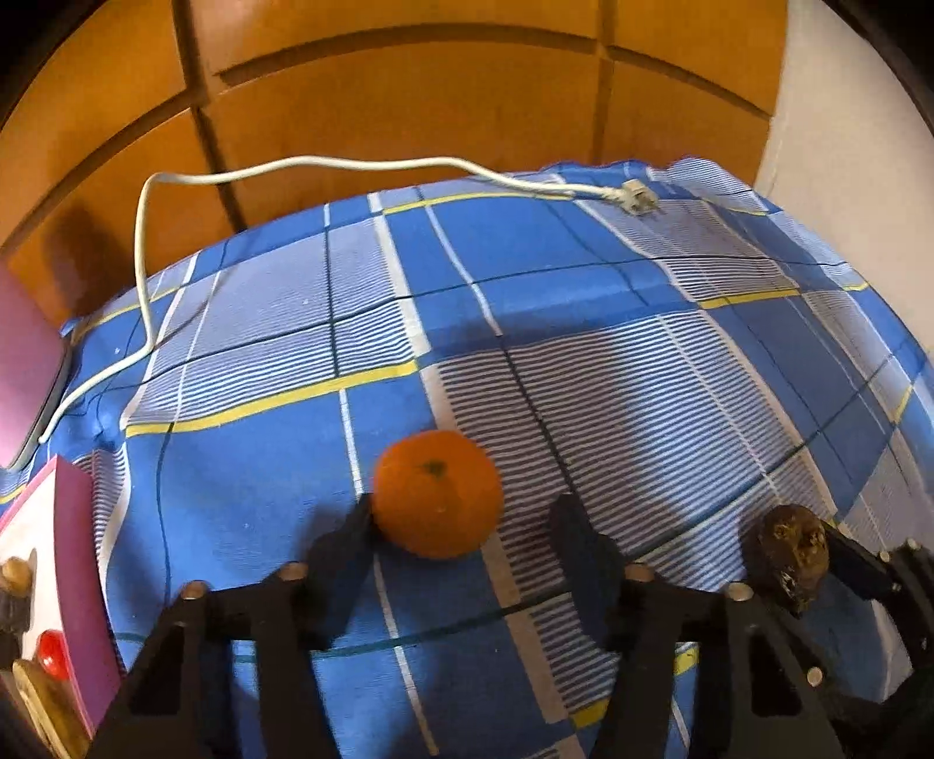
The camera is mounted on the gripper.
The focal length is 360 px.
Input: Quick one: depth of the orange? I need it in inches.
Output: 3.6
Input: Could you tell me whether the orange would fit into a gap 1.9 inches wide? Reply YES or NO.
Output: YES
